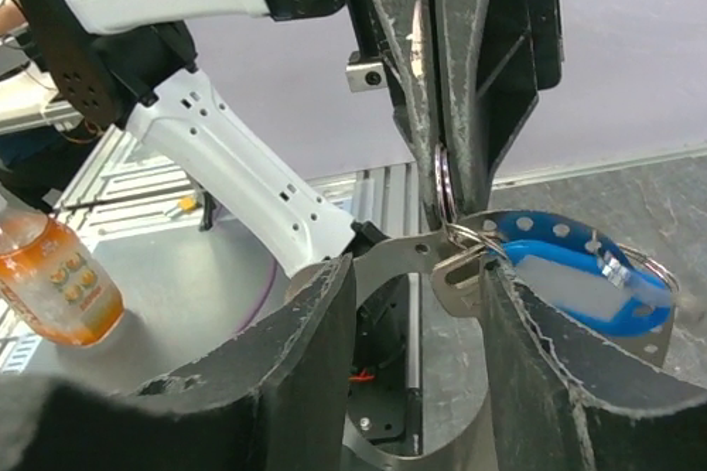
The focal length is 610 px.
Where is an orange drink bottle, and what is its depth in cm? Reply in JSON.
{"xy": [47, 276], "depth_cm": 62.8}
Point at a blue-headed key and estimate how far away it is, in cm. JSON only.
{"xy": [583, 283], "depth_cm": 14.9}
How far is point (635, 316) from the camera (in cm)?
15.5
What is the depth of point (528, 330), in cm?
9.6
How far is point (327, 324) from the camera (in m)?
0.103
